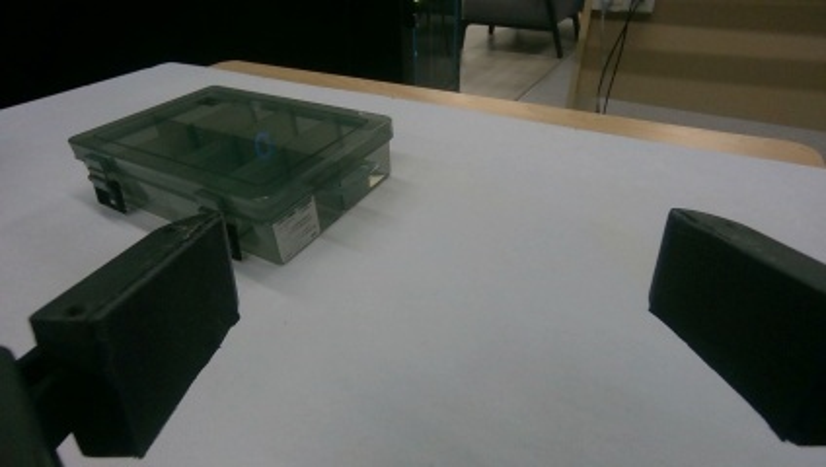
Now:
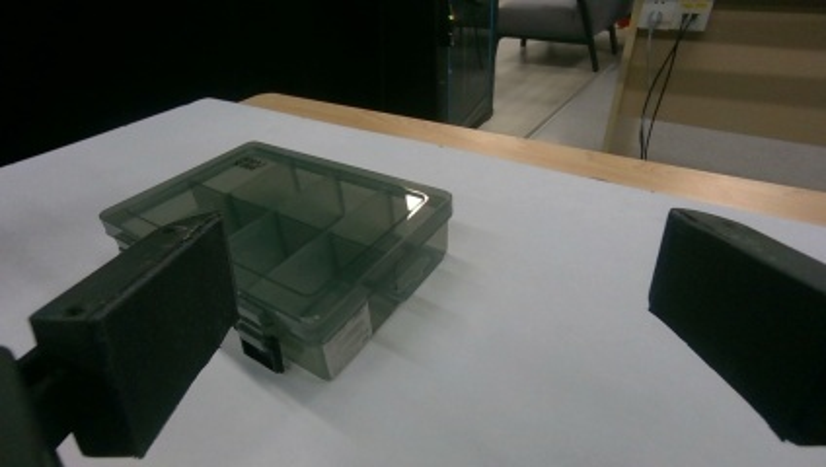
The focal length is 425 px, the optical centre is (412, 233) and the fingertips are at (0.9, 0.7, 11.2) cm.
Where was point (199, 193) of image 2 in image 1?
[164, 126]
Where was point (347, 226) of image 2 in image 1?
[298, 144]
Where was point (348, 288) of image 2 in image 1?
[294, 179]
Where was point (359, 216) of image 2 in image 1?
[309, 137]
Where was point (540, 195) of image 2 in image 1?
[478, 132]
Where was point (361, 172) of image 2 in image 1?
[312, 105]
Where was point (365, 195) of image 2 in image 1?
[315, 123]
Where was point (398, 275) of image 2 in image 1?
[341, 177]
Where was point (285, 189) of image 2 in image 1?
[243, 120]
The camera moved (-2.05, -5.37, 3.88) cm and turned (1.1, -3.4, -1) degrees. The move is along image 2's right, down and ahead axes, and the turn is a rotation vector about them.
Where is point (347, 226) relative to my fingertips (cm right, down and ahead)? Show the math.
Match in image 1: (298, 144)
Lens distortion: small
Without the rotation = (298, 144) rotated by (-1.1, 3.4, 1) degrees = (326, 152)
Disparity in y = 152 - 226 = -74 px
Pixels from centre = 152 - 233 = -81 px
Depth = (focal length · move down - pixels from centre · move ahead) / disparity = (425 · (-5.37) - (-81) · 3.88) / (-74) = (-2282.25 - (-314.28)) / (-74) = -1967.97 / (-74) = 26.6 cm
Right of the camera = (x - centre x) · depth / focal length = (347 - 412) · 26.6 / 425 = -4.1 cm
Down from the camera = (y - centre y) · depth / focal length = (226 - 233) · 26.6 / 425 = -0.4 cm
Offset = (right, down, depth) - fingertips = (-4.1, -0.4, 26.6) - (0.9, 0.7, 11.2) = (-5.0, -1.1, 15.4) cm
If I closed now, would that point be between the fingertips? no
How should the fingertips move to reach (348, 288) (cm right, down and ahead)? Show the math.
Match in image 1: (294, 179)
Lens distortion: small
Without the rotation = (294, 179) rotated by (-1.1, 3.4, 1) degrees = (322, 186)
Disparity in y = 186 - 288 = -102 px
Pixels from centre = 186 - 233 = -47 px
Depth = (focal length · move down - pixels from centre · move ahead) / disparity = (425 · (-5.37) - (-47) · 3.88) / (-102) = (-2282.25 - (-182.36)) / (-102) = -2099.89 / (-102) = 20.6 cm
Right of the camera = (x - centre x) · depth / focal length = (348 - 412) · 20.6 / 425 = -3.1 cm
Down from the camera = (y - centre y) · depth / focal length = (288 - 233) · 20.6 / 425 = 2.7 cm
Offset = (right, down, depth) - fingertips = (-3.1, 2.7, 20.6) - (0.9, 0.7, 11.2) = (-4.0, 2.0, 9.4) cm
If I closed now, would that point be between the fingertips? no
